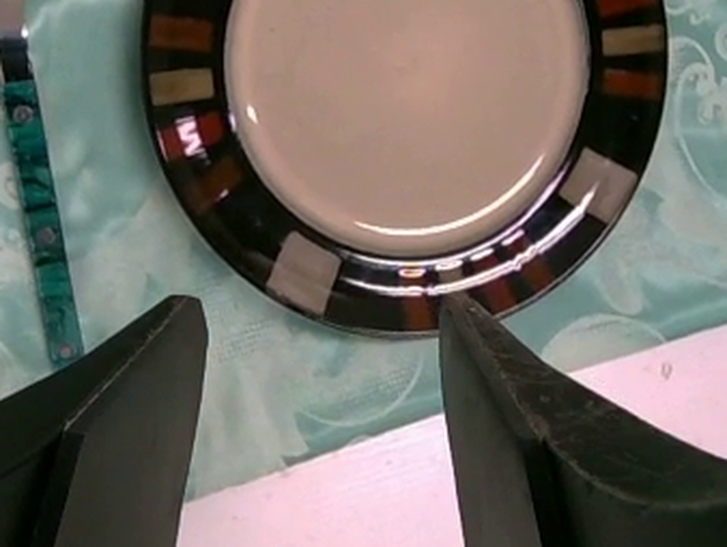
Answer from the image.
[request] The spot at [244, 145] or the spot at [115, 412]: which one is nearer the camera?
[reply] the spot at [115, 412]
[request] With the spot at [67, 130] as zero, what's the depth of the spot at [590, 270]?
[reply] 0.080 meters
[request] The spot at [115, 412] and the spot at [104, 533]: distance?
[reply] 0.013 meters
